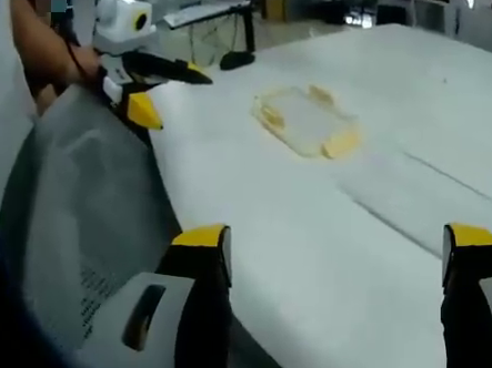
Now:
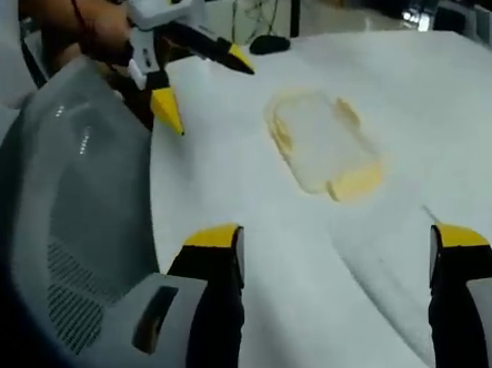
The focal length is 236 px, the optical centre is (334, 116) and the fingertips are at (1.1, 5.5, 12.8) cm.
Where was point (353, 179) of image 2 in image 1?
[340, 141]
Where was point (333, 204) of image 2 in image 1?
[328, 161]
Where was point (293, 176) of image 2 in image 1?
[289, 148]
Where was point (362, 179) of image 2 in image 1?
[347, 140]
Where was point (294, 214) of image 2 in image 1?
[299, 174]
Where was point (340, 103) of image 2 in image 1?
[314, 89]
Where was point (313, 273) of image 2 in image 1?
[327, 212]
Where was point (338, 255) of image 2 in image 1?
[342, 193]
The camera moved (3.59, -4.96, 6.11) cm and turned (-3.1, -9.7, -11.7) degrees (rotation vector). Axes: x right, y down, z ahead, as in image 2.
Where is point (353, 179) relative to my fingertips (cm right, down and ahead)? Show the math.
In image 1: (340, 141)
Lens distortion: small
With the camera's turn undone = (340, 141) rotated by (3.1, 9.7, 11.7) degrees = (376, 133)
Shift in y = 133 − 179 = -46 px
Pixels from centre = 133 − 116 = 17 px
Depth = (focal length × move down − pixels from centre × move ahead) / shift = (236 × (-4.96) − 17 × 6.11) / (-46) = (-1170.56 − 103.87) / (-46) = -1274.43 / (-46) = 27.7 cm
Right of the camera ≈ 2.3 cm
Down from the camera ≈ 7.6 cm
Offset = (right, down, depth) − fingertips = (2.3, 7.6, 27.7) − (1.1, 5.5, 12.8) = (1.2, 2.1, 14.9) cm
Is that point where the fingertips would close? no
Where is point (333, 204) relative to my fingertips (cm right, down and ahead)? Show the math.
In image 1: (328, 161)
Lens distortion: too large to triangulate
Estimated depth ≈ 23.8 cm
Right of the camera ≈ -0.1 cm
Down from the camera ≈ 9.3 cm
Offset = (right, down, depth) − fingertips = (-0.1, 9.3, 23.8) − (1.1, 5.5, 12.8) = (-1.2, 3.8, 11.0) cm
Is that point where the fingertips would close? no
